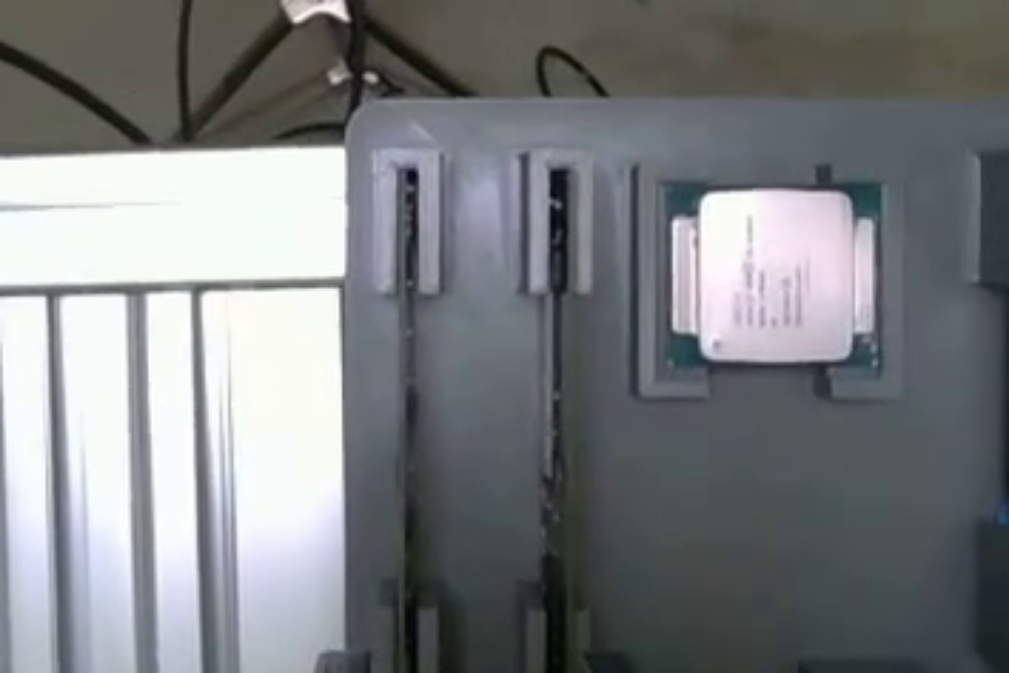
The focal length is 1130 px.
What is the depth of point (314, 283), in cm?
29.7
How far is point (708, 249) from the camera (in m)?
0.272
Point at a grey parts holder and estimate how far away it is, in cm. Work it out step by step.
Pixel: (745, 520)
Endpoints: (346, 493), (1004, 493)
Size in pixels = 1004 − 346 = 658 px
Physical size ≈ 16.7 cm
Depth = focal length × physical size / size in pixels = 1130 × 16.7 / 658 = 28.7 cm
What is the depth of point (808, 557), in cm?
28.4
